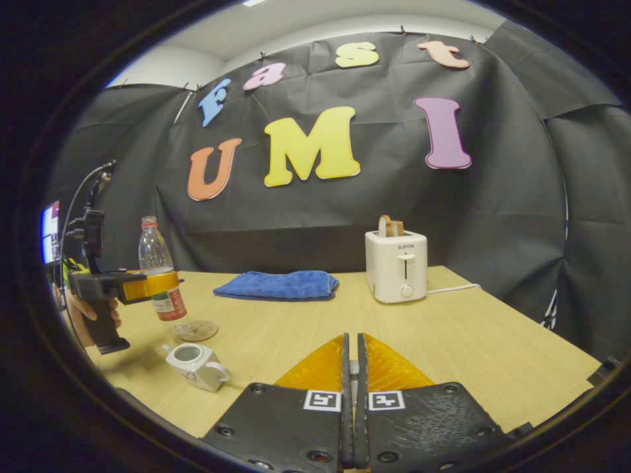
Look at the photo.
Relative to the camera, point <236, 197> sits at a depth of 0.825 m.
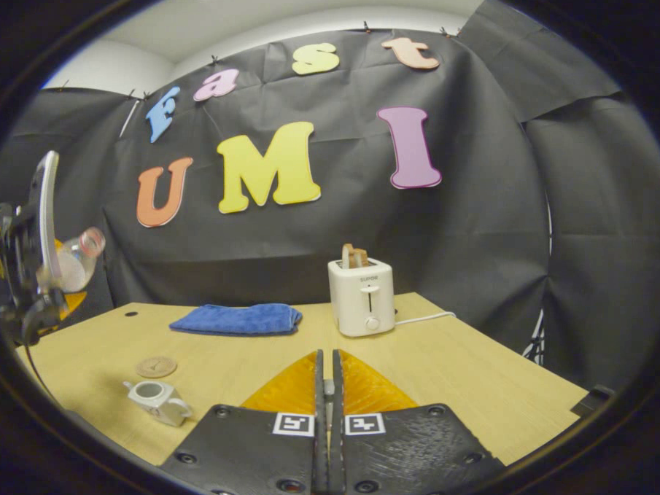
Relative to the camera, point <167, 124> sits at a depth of 0.791 m.
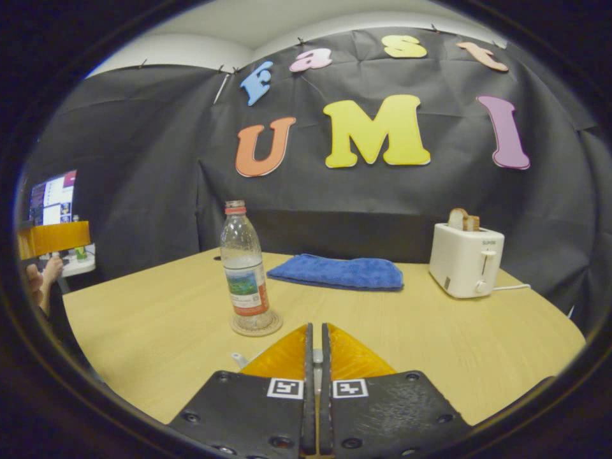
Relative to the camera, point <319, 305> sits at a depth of 0.398 m.
